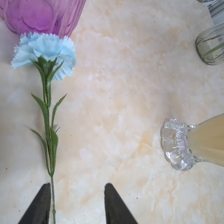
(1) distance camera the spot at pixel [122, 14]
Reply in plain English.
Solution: Roughly 31.6 centimeters.
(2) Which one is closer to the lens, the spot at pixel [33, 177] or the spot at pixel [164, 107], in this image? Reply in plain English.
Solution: The spot at pixel [33, 177] is closest.
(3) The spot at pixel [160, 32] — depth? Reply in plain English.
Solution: Approximately 39.4 centimeters.
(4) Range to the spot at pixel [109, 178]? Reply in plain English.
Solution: Estimated at 21.1 centimeters.
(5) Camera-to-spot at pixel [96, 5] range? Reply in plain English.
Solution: The spot at pixel [96, 5] sits about 27.4 centimeters away.
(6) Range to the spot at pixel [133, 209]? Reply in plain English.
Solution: 22.4 centimeters from the camera.
